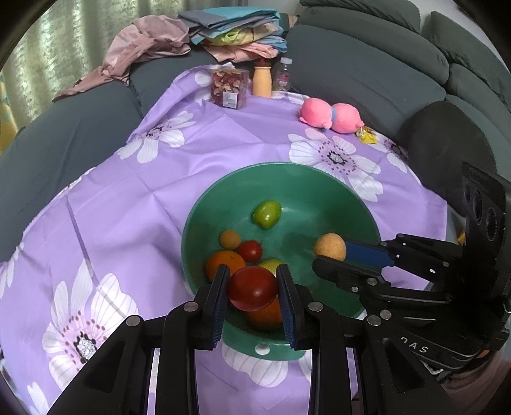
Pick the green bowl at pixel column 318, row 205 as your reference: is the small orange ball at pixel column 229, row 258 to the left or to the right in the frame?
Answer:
Left.
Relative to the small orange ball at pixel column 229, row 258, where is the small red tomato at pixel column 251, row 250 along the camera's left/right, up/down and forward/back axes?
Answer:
Right 2.2 centimeters, then up 0.6 centimeters, then forward 2.4 centimeters.
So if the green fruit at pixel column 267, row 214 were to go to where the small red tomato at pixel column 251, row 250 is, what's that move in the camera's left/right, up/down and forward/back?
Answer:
Left 2.0 centimeters, then down 4.3 centimeters, then back 2.5 centimeters.
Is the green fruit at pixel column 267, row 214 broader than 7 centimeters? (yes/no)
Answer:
No.
